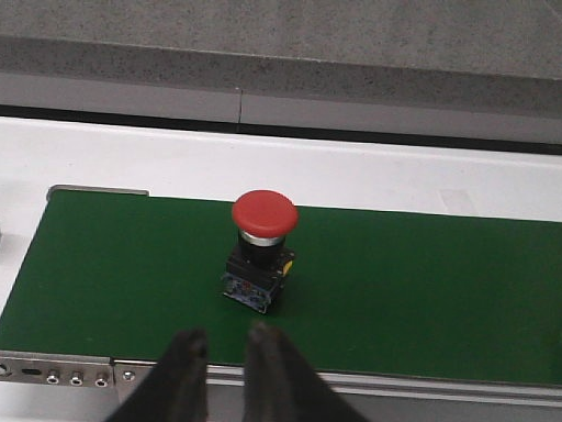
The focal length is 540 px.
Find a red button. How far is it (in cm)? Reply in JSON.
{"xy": [263, 213], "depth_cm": 30.8}
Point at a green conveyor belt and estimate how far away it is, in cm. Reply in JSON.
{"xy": [393, 293], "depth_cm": 36.8}
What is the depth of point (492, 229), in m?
0.419
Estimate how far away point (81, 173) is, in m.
0.550
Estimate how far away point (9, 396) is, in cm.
37.5
